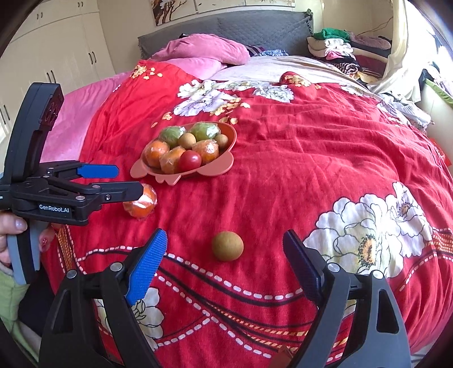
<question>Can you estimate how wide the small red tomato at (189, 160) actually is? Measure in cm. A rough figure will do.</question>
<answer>About 3 cm.</answer>
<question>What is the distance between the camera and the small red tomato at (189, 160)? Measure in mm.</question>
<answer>About 208 mm.</answer>
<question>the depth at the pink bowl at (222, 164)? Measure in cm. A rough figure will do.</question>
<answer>About 20 cm.</answer>
